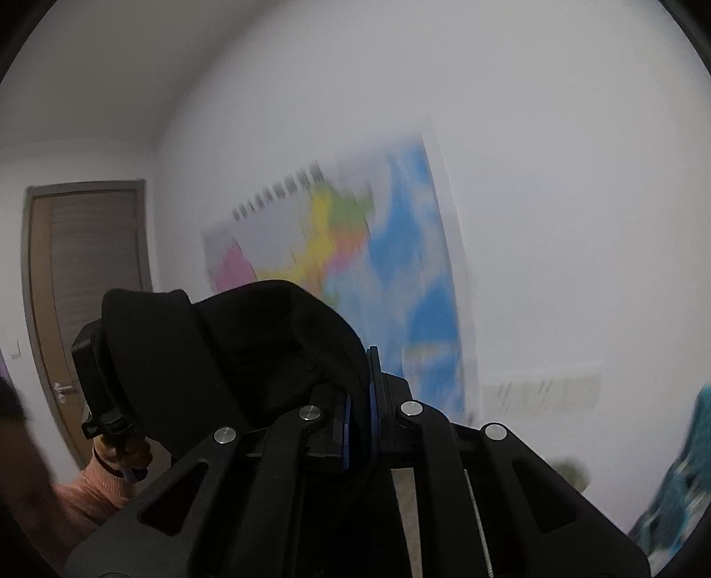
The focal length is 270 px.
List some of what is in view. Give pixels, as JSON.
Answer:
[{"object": "blue basket", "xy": [685, 479]}, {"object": "black garment", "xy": [231, 355]}, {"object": "brown door", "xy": [84, 284]}]

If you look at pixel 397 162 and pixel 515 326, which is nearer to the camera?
pixel 515 326

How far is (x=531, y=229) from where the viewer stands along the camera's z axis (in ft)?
1.310

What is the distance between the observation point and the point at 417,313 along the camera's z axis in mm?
538

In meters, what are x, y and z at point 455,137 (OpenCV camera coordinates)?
(0.185, -0.277, 0.438)

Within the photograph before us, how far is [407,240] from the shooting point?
0.526 metres

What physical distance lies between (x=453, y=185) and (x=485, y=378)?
375 millimetres

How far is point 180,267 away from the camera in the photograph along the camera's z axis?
1081 millimetres

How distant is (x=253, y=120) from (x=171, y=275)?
893mm

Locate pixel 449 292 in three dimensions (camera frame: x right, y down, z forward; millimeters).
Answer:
(173, 13, 499)

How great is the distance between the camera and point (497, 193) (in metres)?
0.420

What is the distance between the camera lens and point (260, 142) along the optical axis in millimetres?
701

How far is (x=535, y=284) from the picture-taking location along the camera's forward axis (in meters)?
0.411

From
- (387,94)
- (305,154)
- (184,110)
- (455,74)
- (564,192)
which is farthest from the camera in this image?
(184,110)

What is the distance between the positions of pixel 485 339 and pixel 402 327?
0.173 meters

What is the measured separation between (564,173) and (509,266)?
201 mm

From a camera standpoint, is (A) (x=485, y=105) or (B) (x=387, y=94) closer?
(A) (x=485, y=105)

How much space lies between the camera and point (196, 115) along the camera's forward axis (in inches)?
35.38
